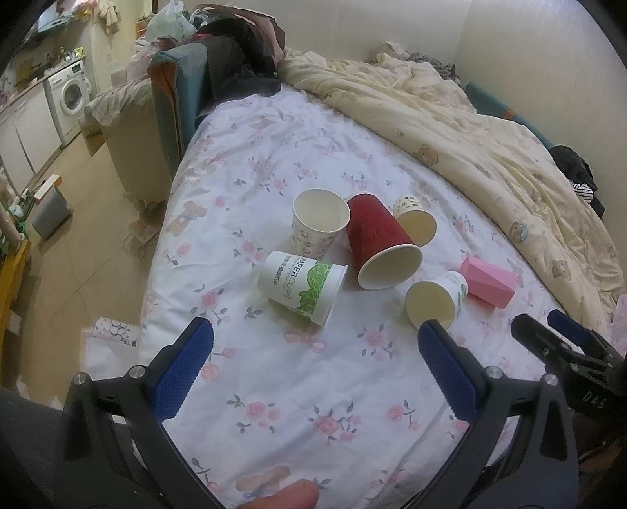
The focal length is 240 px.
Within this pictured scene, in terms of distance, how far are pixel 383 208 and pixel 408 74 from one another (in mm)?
1146

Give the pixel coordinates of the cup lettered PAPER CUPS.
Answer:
(302,286)

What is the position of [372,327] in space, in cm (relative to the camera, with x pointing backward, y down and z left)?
(-28.1, 9.4, -7.0)

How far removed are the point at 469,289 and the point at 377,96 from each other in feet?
1.946

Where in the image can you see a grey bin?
[51,212]

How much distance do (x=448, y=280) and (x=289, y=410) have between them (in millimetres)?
235

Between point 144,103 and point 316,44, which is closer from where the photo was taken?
point 144,103

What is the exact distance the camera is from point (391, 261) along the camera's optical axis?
28.4 centimetres

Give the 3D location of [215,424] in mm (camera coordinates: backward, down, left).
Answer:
(-171, 164, 94)

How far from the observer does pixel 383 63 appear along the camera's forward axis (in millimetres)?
971

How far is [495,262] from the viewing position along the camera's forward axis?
373 millimetres

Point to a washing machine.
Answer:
[73,92]

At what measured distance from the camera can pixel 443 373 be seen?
0.257 feet

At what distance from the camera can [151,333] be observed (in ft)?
0.672

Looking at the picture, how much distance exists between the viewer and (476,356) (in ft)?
0.864

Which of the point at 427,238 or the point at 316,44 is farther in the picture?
the point at 316,44

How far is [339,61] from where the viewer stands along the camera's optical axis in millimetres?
1060

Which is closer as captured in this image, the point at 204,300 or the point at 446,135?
the point at 204,300

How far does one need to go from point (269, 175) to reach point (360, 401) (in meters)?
0.367

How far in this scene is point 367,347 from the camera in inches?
10.42

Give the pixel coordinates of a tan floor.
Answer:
(78, 243)
